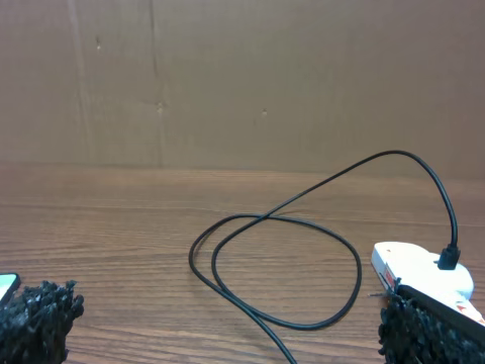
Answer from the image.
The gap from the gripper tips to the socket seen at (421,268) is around 27 cm.
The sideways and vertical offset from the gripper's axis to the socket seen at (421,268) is 17 cm to the right and 13 cm down.
